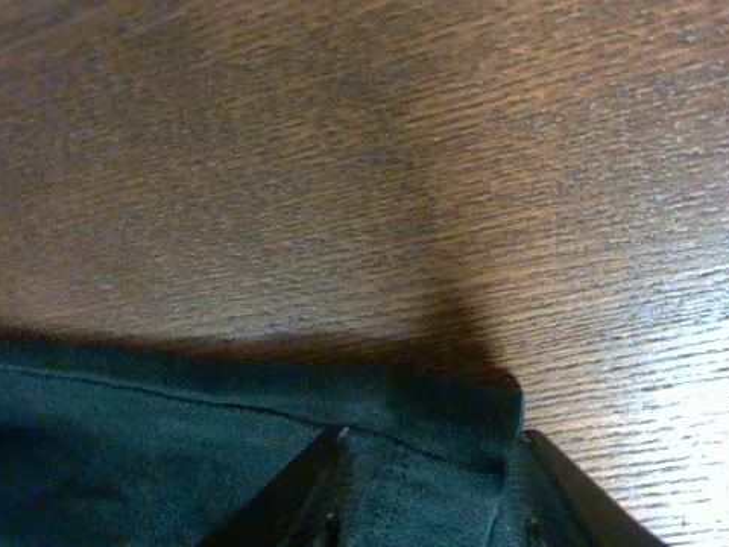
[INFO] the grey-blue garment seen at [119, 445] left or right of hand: left
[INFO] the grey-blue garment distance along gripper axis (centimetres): 2.1
